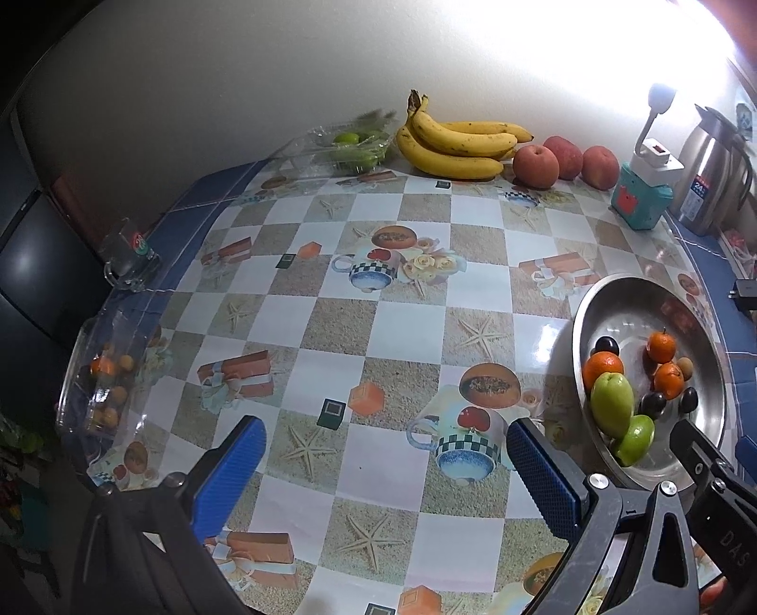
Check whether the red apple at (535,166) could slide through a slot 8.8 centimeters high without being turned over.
yes
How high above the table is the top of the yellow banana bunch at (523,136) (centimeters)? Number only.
7.2
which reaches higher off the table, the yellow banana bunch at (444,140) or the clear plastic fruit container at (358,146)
yellow banana bunch
